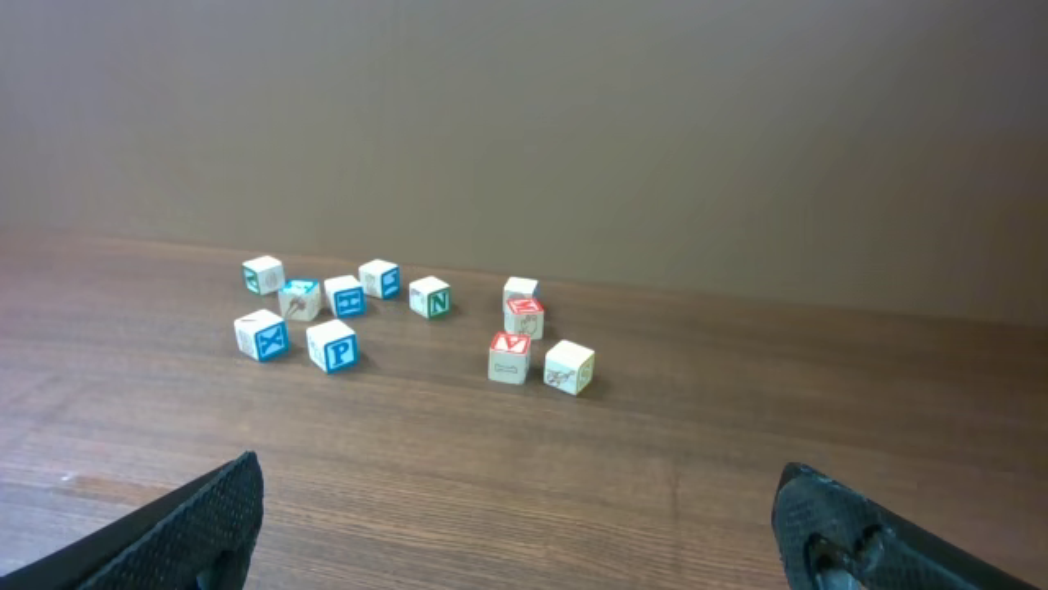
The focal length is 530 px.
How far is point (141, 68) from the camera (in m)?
0.588
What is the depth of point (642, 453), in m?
0.372
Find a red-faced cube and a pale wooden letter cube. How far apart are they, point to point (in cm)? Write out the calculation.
Red-faced cube: pixel (526, 313), depth ≈ 49.1 cm
Pale wooden letter cube: pixel (300, 297), depth ≈ 50.6 cm
Gap in the image plane ≈ 21.6 cm
Depth gap = 50.6 - 49.1 = 1.5 cm
Straight-line distance = √(gap in the image plane² + depth gap²) = √(21.6² + 1.5²) = 21.7 cm
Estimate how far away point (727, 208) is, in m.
0.571
